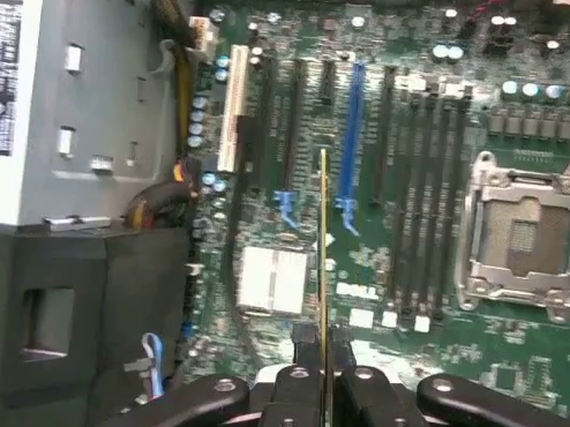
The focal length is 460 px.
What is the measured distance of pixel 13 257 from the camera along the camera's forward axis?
189 millimetres

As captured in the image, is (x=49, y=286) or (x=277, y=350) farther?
(x=277, y=350)

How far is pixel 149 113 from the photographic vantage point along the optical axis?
28.5cm

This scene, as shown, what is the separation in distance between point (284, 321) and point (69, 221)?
0.158m

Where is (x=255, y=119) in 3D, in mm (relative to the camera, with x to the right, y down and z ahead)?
(-20, -64, 307)

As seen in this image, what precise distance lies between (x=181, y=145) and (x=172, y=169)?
1.8 centimetres

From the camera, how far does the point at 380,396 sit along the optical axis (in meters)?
0.098

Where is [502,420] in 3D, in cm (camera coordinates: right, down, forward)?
(4.2, 4.0, 8.8)

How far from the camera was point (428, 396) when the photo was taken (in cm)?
9.7

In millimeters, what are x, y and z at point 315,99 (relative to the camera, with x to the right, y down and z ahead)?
(21, -78, 310)

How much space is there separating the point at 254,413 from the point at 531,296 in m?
0.245

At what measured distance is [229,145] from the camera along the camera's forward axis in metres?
0.307

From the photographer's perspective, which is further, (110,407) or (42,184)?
(110,407)

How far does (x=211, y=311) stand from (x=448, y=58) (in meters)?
0.237

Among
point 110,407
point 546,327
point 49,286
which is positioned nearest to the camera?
point 49,286

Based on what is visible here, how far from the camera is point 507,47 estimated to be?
0.909ft

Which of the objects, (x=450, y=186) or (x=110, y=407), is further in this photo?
(x=450, y=186)

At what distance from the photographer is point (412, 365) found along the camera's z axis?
0.995 ft

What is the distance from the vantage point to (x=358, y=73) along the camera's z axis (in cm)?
29.9

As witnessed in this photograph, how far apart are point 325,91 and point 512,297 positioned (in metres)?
0.180

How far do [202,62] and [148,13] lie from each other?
0.210 ft

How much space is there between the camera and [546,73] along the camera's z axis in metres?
0.280

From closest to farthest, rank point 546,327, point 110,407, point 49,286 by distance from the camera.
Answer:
point 49,286 < point 110,407 < point 546,327
